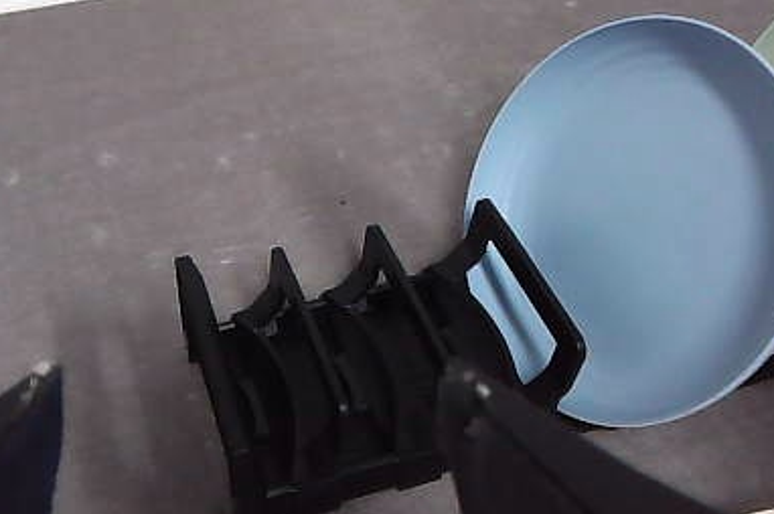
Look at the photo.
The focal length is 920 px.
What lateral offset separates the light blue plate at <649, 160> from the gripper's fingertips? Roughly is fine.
Approximately 20 cm right.
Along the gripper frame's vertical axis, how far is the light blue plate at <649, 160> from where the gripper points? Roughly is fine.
You'd move 7 cm down.
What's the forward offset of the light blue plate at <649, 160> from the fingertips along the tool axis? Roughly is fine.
I'd say 33 cm.
